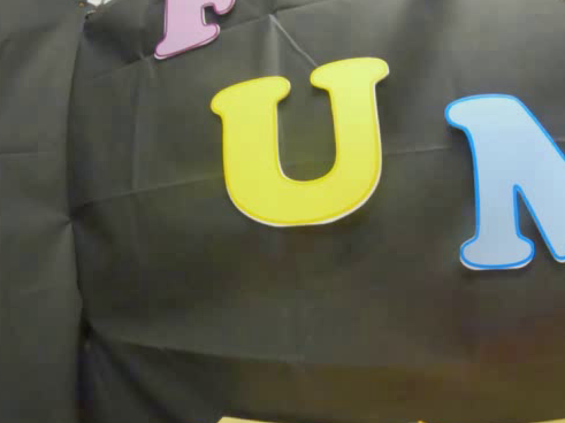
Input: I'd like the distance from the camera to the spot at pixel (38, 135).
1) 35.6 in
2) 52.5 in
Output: 1) 35.6 in
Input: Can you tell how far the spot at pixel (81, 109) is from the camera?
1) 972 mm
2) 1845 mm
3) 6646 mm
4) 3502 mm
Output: 1) 972 mm
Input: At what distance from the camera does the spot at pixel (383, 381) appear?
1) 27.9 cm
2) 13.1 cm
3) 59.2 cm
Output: 3) 59.2 cm
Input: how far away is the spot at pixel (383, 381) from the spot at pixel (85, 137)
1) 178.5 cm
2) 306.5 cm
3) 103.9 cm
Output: 3) 103.9 cm
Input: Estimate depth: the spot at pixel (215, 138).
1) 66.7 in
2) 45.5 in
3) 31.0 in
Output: 3) 31.0 in
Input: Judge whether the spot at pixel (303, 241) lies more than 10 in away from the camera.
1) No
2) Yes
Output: 2) Yes
